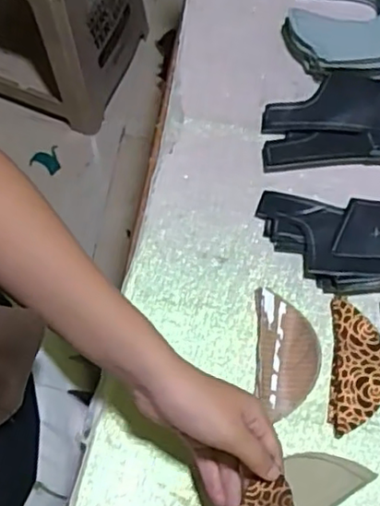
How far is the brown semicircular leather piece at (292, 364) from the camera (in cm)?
53.4
